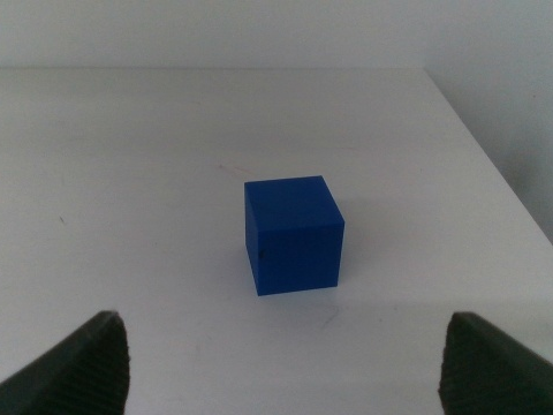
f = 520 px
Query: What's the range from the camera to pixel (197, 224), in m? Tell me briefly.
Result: Seen from the camera, pixel (197, 224) lies at a depth of 0.370 m.
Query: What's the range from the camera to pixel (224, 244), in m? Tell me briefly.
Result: Seen from the camera, pixel (224, 244) lies at a depth of 0.352 m.
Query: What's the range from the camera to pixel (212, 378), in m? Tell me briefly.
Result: Seen from the camera, pixel (212, 378) lies at a depth of 0.262 m.
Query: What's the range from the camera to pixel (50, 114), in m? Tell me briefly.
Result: Seen from the camera, pixel (50, 114) lies at a depth of 0.514 m.
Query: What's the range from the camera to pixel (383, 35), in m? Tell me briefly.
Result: Seen from the camera, pixel (383, 35) lies at a depth of 0.608 m.
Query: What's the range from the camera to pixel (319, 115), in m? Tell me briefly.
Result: Seen from the camera, pixel (319, 115) lies at a depth of 0.523 m.
